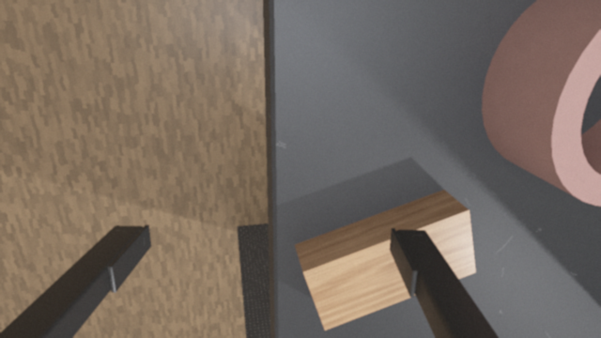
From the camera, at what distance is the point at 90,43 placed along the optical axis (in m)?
0.90

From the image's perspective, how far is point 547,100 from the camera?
0.16 m

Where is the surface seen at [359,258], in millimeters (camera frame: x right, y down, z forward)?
(31, 47, 199)

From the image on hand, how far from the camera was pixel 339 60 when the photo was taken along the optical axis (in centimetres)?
18.1

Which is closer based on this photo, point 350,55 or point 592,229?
point 350,55

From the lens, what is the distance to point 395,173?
21.2 centimetres

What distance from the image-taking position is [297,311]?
23.8 centimetres

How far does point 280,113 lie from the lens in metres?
0.18

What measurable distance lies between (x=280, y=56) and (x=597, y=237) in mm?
256

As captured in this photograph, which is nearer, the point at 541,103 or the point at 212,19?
the point at 541,103

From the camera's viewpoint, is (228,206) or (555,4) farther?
(228,206)

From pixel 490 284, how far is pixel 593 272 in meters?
0.09

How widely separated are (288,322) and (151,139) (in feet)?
2.90

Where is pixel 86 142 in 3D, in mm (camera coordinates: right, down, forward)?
(-553, -69, 983)

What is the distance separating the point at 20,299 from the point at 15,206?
318 mm

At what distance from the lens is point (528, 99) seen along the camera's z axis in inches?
6.78

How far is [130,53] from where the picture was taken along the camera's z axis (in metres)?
0.92
